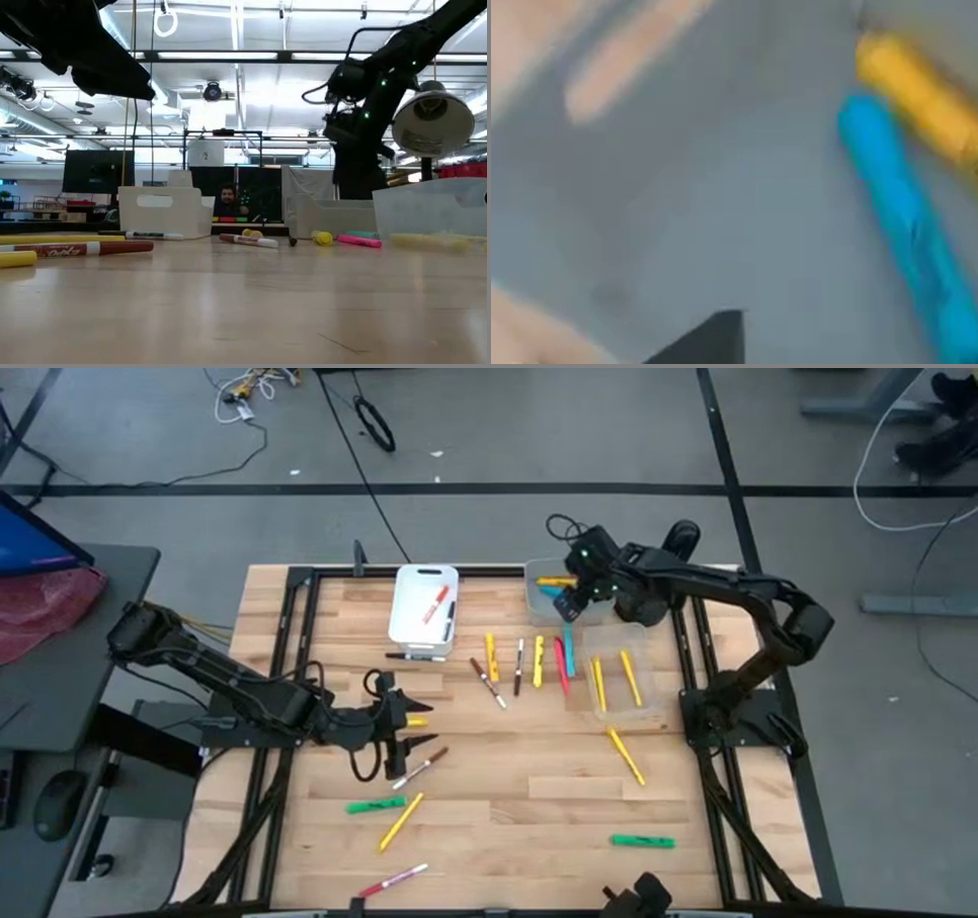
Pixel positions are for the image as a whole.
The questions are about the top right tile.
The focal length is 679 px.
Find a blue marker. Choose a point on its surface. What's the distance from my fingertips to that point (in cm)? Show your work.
Where the fingertips would meet: at (882, 340), depth ≈ 10.9 cm
Blue marker: at (930, 275), depth ≈ 20.9 cm
Forward = object depth - fingertip depth = 20.9 - 10.9 = 10.0 cm
Right of the fingertips ≈ 2.5 cm
Down from the fingertips ≈ -0.3 cm
Distance = √(forward² + right² + down²) = √(10.0² + 2.5² + (-0.3)²) = 10.3 cm
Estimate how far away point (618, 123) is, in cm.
18.7
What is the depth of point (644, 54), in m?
0.24
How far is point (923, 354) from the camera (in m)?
0.21
